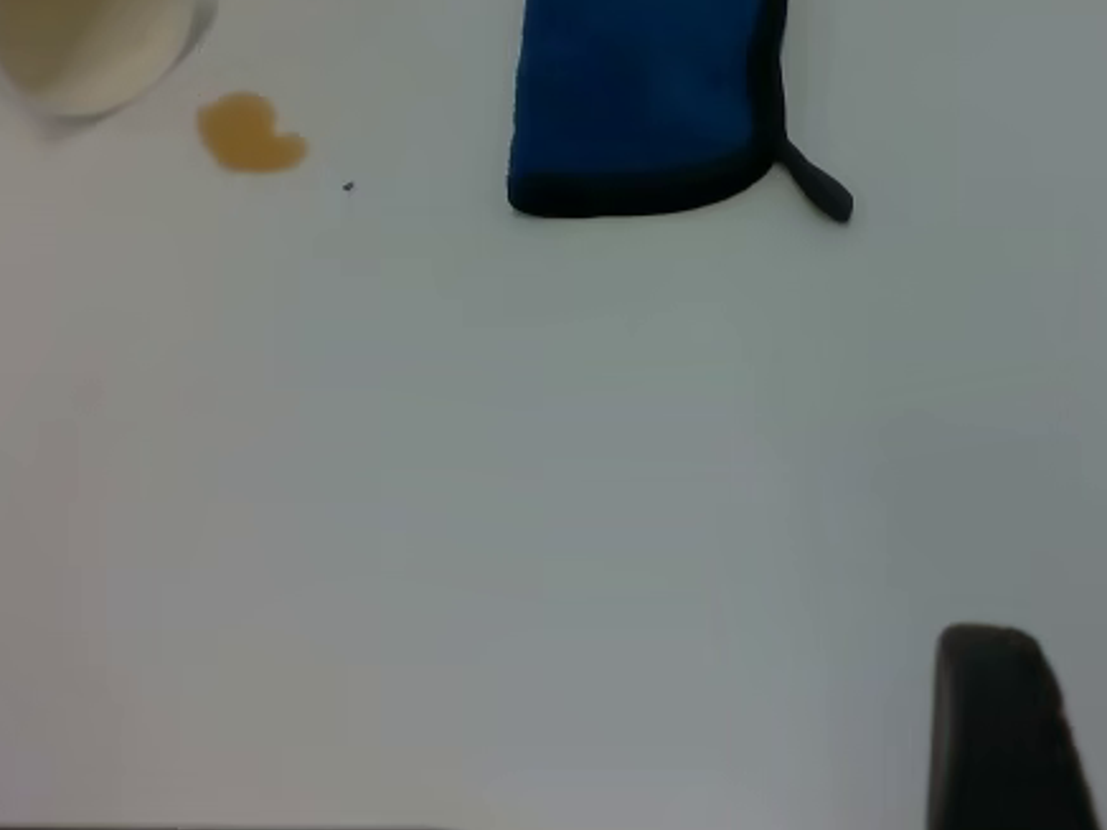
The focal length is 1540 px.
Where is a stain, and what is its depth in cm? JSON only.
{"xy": [250, 138], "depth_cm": 61.7}
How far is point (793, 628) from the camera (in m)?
0.495
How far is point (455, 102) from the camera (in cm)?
62.0
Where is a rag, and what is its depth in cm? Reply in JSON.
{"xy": [646, 79], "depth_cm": 60.2}
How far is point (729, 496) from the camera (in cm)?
52.1
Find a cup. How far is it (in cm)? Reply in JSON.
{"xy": [74, 1], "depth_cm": 62.3}
